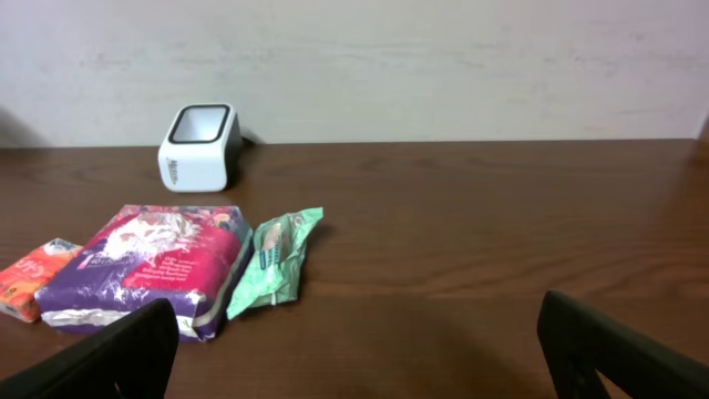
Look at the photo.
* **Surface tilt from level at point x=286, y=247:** 46 deg
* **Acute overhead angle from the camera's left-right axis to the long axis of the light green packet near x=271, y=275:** 78 deg
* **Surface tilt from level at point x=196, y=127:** 23 deg
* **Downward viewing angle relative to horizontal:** 32 deg
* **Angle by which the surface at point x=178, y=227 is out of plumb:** 85 deg
